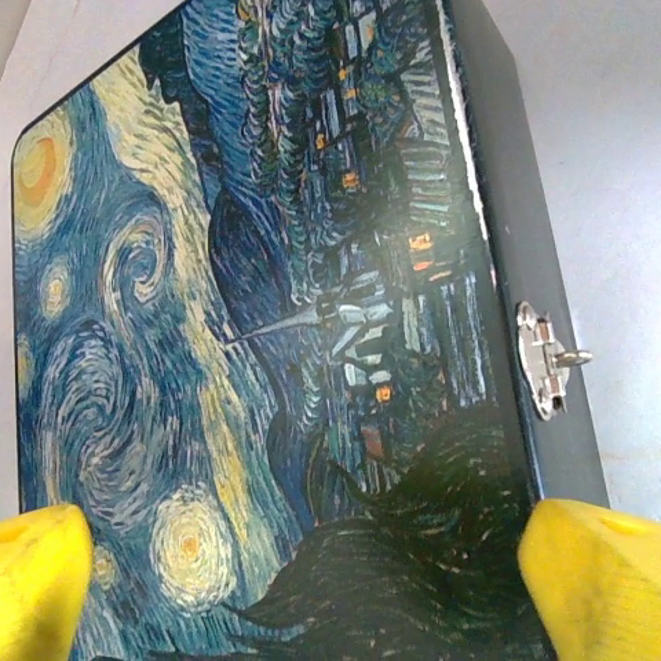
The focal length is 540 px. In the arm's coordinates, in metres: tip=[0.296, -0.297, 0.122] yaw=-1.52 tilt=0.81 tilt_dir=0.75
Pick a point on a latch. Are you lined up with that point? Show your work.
Latch: at (547, 364)
Spot straight below the gripper: (373, 509)
Gap right in the picture ≈ 0.032 m
Gap up in the picture ≈ 0.029 m
Picture right, in the arm's axes = (cos(yaw), sin(yaw)) = (cos(-1.52), sin(-1.52)) = (0.051, -0.999)
Picture up, in the arm's axes = (-sin(yaw), cos(yaw)) = (0.999, 0.051)
Move = gap right × picture right + gap up × picture up = 0.032 × (0.051, -0.999) + 0.029 × (0.999, 0.051) = (0.031, -0.030) m
Target = tip + move = (0.296, -0.297) + (0.031, -0.030) = (0.327, -0.327) m
Length of the move = √(0.031² + (-0.030)²) = 0.043 m
Lined up (within 0.02 m)? 0.043 ≥ 0.02, so no
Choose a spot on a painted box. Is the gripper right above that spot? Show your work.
Painted box: at (266, 368)
Spot straight below the gripper: (373, 509)
Gap right in the picture ≈ -0.026 m
Gap up in the picture ≈ 0.030 m
Picture right, in the arm's axes = (cos(yaw), sin(yaw)) = (cos(-1.52), sin(-1.52)) = (0.051, -0.999)
Picture up, in the arm's axes = (-sin(yaw), cos(yaw)) = (0.999, 0.051)
Move = gap right × picture right + gap up × picture up = -0.026 × (0.051, -0.999) + 0.030 × (0.999, 0.051) = (0.029, 0.028) m
Target = tip + move = (0.296, -0.297) + (0.029, 0.028) = (0.325, -0.269) m
Length of the move = √(0.029² + 0.028²) = 0.040 m
Lined up (within 0.02 m)? 0.040 ≥ 0.02, so no
